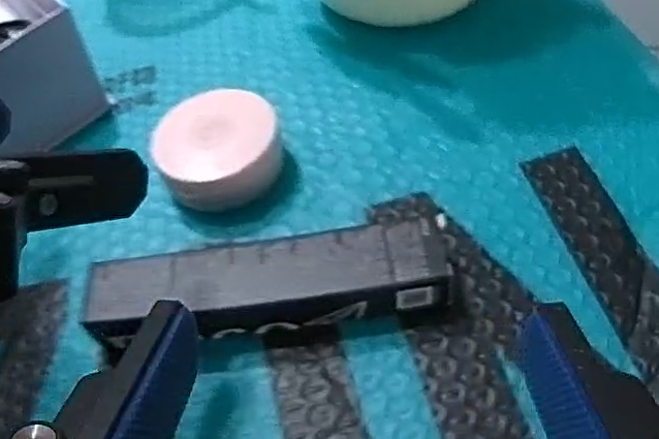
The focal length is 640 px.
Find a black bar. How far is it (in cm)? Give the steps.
Pixel: (272, 280)
Endpoints: (261, 240), (273, 328)
Apparent size = sqrt((273 - 261)^2 + (328 - 240)^2) = 89 px
Physical size: about 2.8 cm
Distance from the camera = focal length * physical size / apparent size = 640 * 2.8 / 89 = 20.1 cm
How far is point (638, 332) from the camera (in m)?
0.18
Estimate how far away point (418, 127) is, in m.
0.26
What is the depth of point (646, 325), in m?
0.18
